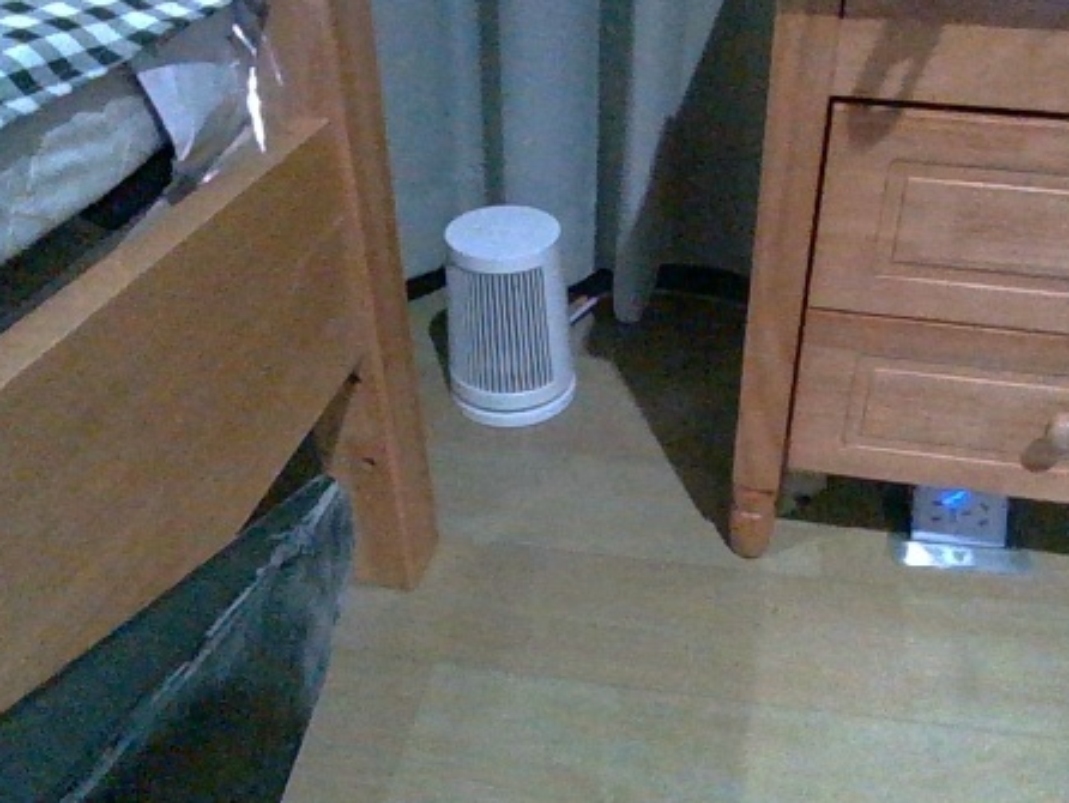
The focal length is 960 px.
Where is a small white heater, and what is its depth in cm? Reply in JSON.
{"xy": [506, 315], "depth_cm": 90.1}
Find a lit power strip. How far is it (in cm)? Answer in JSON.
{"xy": [959, 511], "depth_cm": 78.1}
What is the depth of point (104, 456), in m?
0.369
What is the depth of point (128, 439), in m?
0.383
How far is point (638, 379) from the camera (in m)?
0.992
